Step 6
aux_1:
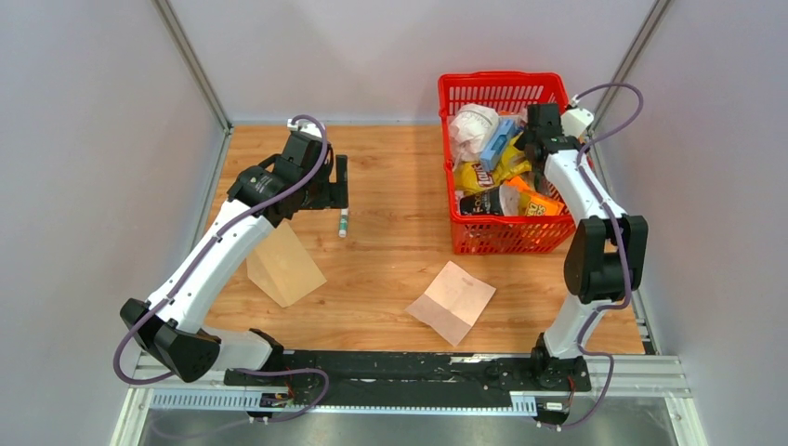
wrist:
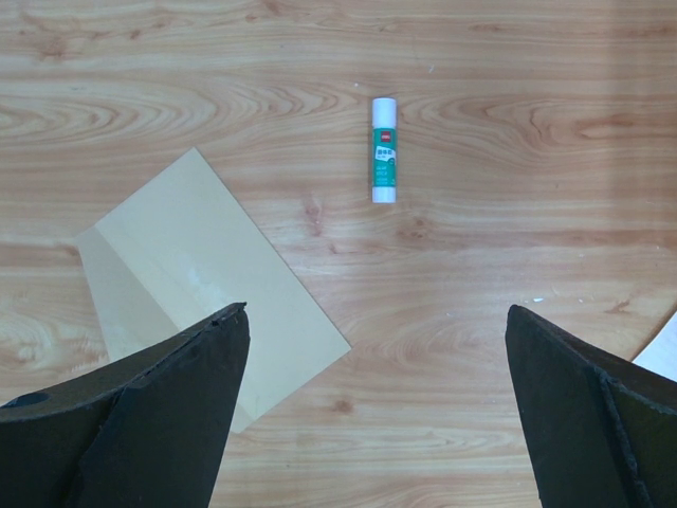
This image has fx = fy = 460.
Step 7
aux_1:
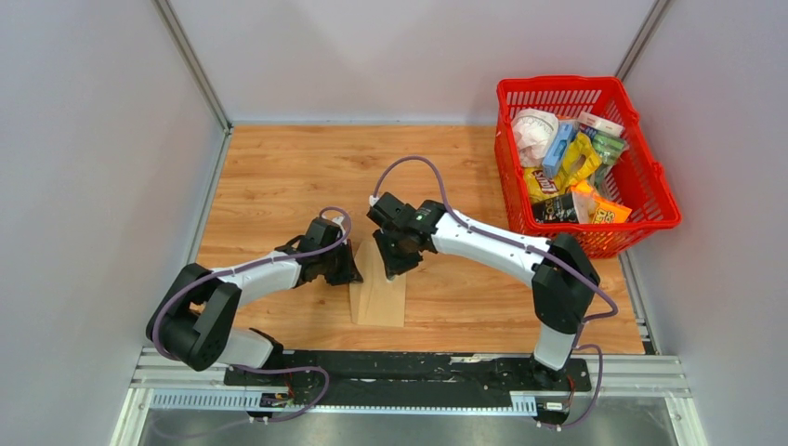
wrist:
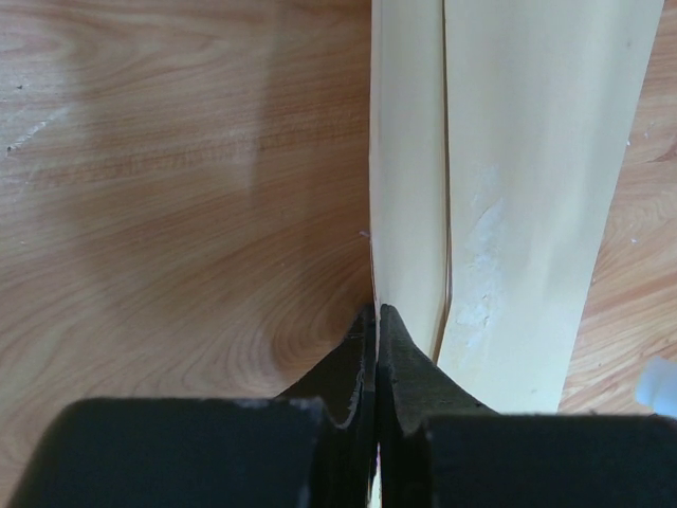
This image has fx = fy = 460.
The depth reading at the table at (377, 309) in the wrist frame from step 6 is 15.8 inches.
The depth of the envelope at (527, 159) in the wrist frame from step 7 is 5.9 inches.
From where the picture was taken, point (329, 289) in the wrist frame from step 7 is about 5.6 inches away.
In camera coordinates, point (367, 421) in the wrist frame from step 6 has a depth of 16.2 inches.
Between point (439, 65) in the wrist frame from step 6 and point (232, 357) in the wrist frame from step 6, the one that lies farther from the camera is point (439, 65) in the wrist frame from step 6.
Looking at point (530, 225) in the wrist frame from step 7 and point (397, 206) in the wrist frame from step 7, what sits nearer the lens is point (397, 206) in the wrist frame from step 7.
